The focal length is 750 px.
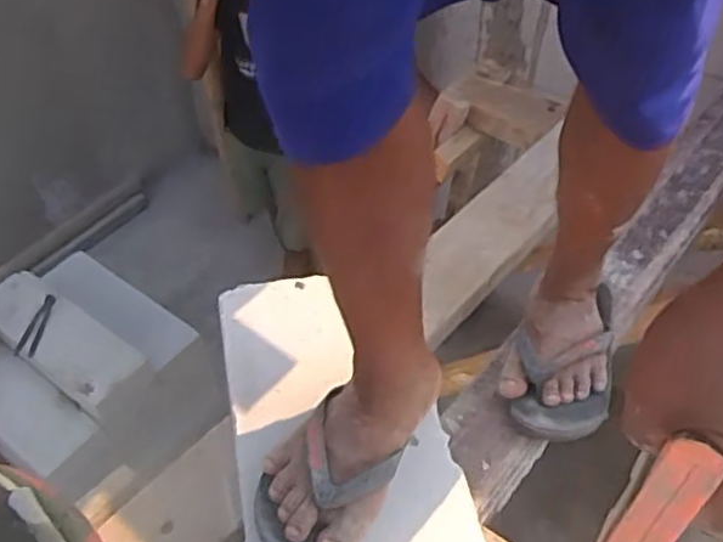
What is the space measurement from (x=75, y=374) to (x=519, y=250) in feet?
4.337

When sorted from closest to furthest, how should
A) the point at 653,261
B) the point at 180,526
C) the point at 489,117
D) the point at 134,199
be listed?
the point at 180,526, the point at 653,261, the point at 489,117, the point at 134,199

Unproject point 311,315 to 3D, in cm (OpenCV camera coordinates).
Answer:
(-5.3, 4.5, 75.9)

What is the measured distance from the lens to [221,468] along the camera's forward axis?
2.398 ft

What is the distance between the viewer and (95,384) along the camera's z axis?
1.847 meters

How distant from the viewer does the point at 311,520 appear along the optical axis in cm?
57.9

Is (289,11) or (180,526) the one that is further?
(180,526)

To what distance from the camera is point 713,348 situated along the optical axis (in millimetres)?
302

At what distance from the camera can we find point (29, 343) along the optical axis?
6.215ft

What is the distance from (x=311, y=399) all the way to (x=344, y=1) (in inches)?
15.91

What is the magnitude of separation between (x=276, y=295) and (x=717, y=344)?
0.519 meters

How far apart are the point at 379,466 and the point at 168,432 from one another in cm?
174.9

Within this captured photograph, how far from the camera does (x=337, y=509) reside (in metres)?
0.588

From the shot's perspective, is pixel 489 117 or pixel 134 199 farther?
pixel 134 199

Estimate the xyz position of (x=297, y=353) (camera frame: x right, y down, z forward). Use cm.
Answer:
(-6.5, 8.0, 72.8)

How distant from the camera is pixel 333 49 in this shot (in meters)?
0.402

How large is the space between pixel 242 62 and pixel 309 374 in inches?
59.41

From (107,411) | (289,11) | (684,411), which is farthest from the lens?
(107,411)

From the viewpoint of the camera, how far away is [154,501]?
70.3 cm

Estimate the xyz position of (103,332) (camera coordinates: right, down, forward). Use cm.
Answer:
(-70.0, 16.5, 197.9)

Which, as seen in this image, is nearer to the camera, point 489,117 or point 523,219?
point 523,219

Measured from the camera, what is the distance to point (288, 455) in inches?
24.41

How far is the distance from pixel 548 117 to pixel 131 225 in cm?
185.2
